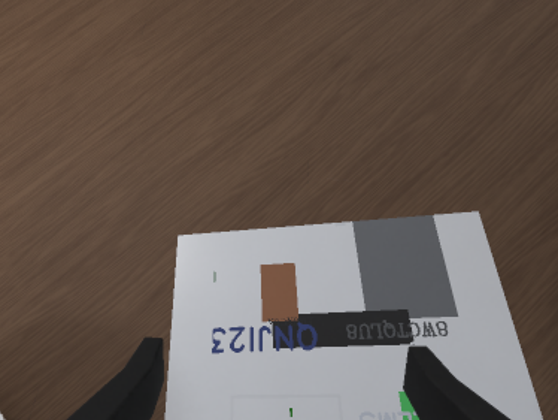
**Question:** Not the pixel distance, the real one: how far is the spot at (509, 293) from the spot at (433, 298)?
1: 1.0 cm 2: 1.7 cm 3: 4.3 cm 4: 2.7 cm
**Answer:** 3

**Question:** So how far away from us is the spot at (138, 20) in this picture?
1: 78.5 cm 2: 39.6 cm
**Answer:** 2

**Question:** Looking at this photo, what's the depth of the spot at (509, 293)?
1: 6.3 cm 2: 49.6 cm 3: 25.0 cm 4: 12.6 cm
**Answer:** 3

**Question:** Guess how far the spot at (433, 298) is from the lens.
1: 16.6 cm 2: 10.9 cm 3: 38.5 cm 4: 25.3 cm
**Answer:** 4

**Question:** the spot at (203, 220) or the spot at (434, 33) nearer to camera
1: the spot at (434, 33) 2: the spot at (203, 220)
**Answer:** 2

